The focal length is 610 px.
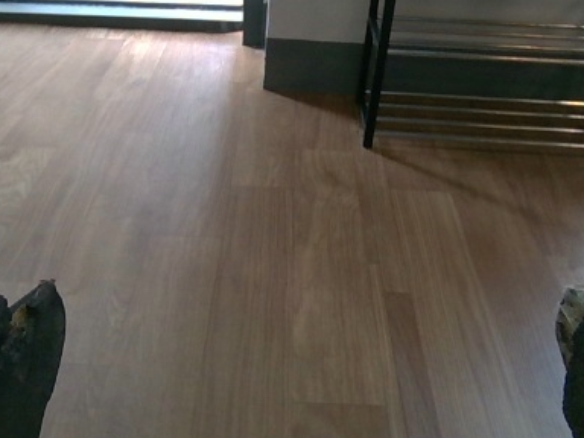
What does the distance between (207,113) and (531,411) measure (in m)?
0.777

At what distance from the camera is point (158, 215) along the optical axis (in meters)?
0.917

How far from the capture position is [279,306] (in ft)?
2.563

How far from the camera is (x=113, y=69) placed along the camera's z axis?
1.340m

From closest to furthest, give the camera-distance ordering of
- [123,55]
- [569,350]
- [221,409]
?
1. [569,350]
2. [221,409]
3. [123,55]

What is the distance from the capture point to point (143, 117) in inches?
45.66

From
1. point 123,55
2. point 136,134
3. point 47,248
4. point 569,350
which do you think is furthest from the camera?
point 123,55

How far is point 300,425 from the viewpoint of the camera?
658 mm

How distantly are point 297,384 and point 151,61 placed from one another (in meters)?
0.938

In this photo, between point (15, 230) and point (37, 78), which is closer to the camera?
point (15, 230)

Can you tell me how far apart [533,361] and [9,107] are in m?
1.035

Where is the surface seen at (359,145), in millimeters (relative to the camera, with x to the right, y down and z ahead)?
(121, -135, 1107)

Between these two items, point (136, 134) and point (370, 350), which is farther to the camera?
point (136, 134)

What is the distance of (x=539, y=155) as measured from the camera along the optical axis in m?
1.104

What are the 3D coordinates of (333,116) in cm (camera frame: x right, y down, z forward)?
(8.1, -20.2, 119.0)

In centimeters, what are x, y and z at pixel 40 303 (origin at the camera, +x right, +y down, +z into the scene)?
(-3.7, 1.2, 8.8)

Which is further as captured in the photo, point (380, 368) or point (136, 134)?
point (136, 134)

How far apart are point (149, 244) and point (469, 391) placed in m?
0.459

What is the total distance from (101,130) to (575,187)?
2.759ft

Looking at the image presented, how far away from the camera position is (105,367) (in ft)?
2.279

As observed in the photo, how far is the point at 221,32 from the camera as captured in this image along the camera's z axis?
154.6 centimetres

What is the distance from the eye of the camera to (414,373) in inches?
28.18

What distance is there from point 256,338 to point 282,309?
56mm
